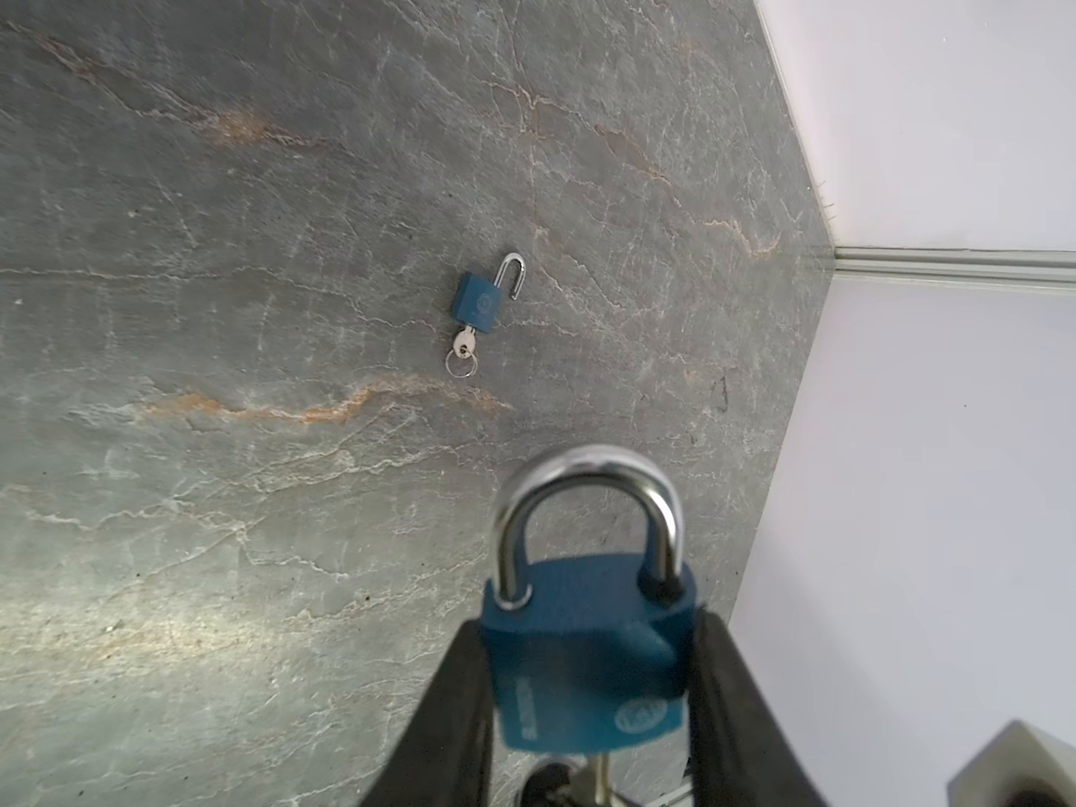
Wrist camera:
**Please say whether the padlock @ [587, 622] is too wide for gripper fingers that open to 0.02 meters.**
Yes

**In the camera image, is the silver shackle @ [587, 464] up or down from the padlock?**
up

